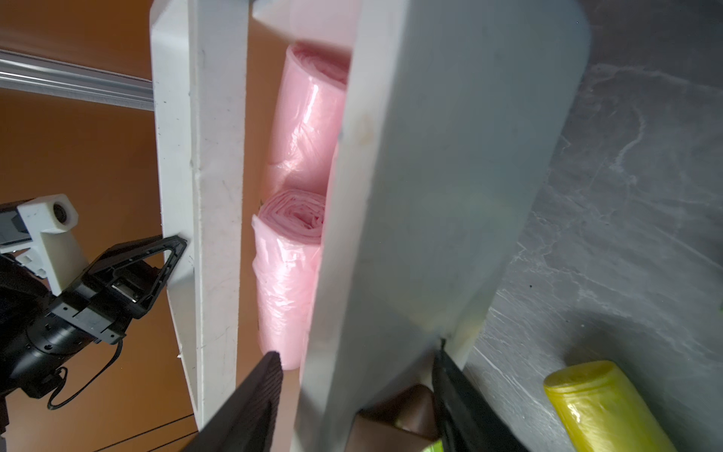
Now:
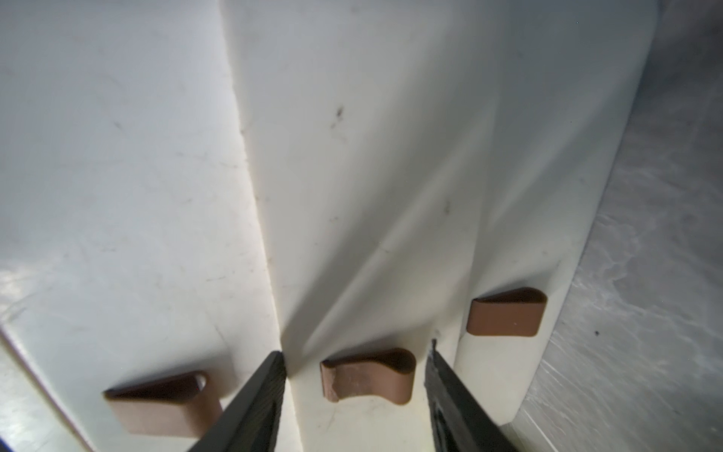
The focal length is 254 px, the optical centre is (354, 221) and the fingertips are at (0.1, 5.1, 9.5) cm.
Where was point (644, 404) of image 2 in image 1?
[551, 321]
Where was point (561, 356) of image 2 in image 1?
[506, 304]
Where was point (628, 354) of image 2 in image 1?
[546, 295]
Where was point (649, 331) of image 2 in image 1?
[558, 281]
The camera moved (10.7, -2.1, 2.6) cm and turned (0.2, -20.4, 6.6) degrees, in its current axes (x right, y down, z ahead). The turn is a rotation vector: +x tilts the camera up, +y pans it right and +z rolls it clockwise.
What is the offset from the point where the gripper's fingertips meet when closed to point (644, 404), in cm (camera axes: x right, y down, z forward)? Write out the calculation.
Match in image 1: (551, 321)
Lens distortion: small
Corrected for the turn = (551, 321) rotated by (-0.2, 20.4, -6.6) degrees = (784, 332)
Disparity in x = 784 - 644 = 140 px
Pixels from centre = 784 - 354 = 430 px
Depth = (focal length * move right - pixels from centre * move ahead) / disparity = (254 * 10.7 - 430 * 2.6) / 140 = (2717.8 - 1118) / 140 = 1599.8 / 140 = 11.4 cm
Right of the camera: about 13.1 cm
Down from the camera: about 7.7 cm
Offset = (right, down, depth) - fingertips = (13.1, 7.7, 11.4) - (0.1, 5.1, 9.5) = (13.0, 2.6, 1.9) cm
Between the fingers? no
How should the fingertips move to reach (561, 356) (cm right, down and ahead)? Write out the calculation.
Match in image 1: (506, 304)
Lens distortion: small
Corrected for the turn = (506, 304) rotated by (-0.2, 20.4, -6.6) degrees = (685, 306)
Disparity in x = 685 - 561 = 124 px
Pixels from centre = 685 - 354 = 331 px
Depth = (focal length * move right - pixels from centre * move ahead) / disparity = (254 * 10.7 - 331 * 2.6) / 124 = (2717.8 - 860.6) / 124 = 1857.2 / 124 = 15.0 cm
Right of the camera: about 12.3 cm
Down from the camera: about 7.5 cm
Offset = (right, down, depth) - fingertips = (12.3, 7.5, 15.0) - (0.1, 5.1, 9.5) = (12.2, 2.4, 5.5) cm
Between the fingers? no
